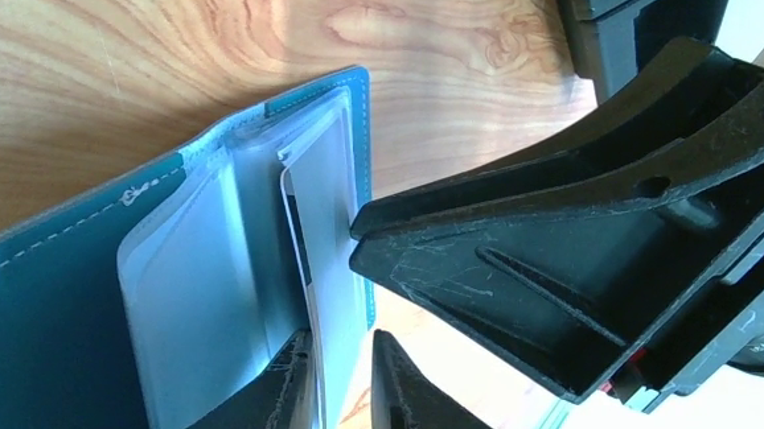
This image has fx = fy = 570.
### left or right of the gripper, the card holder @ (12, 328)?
left

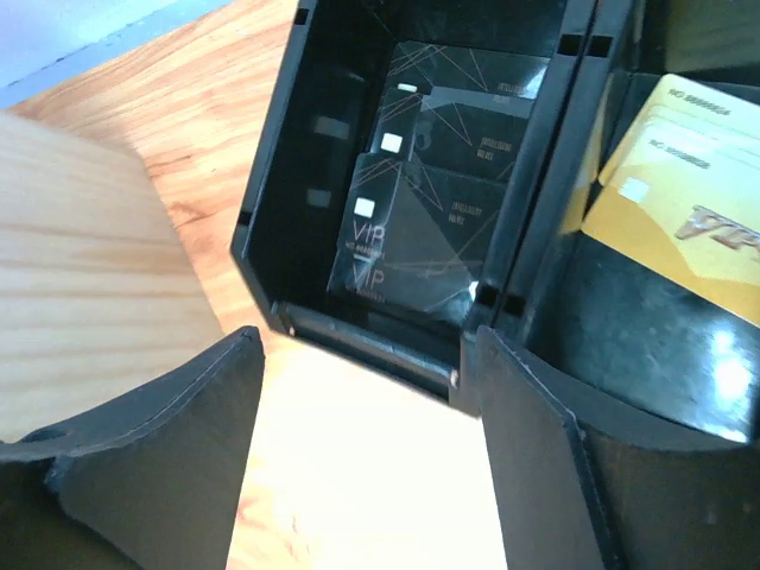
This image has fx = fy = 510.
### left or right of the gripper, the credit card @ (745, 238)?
right

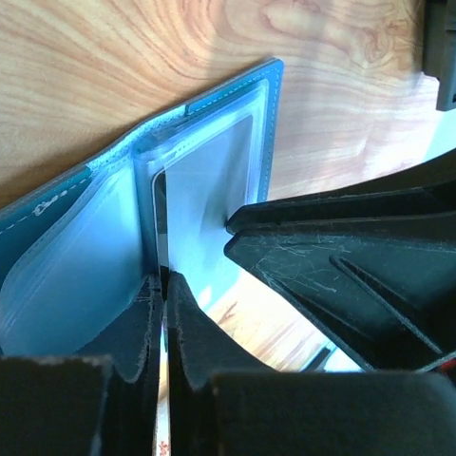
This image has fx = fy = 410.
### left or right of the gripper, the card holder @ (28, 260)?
left

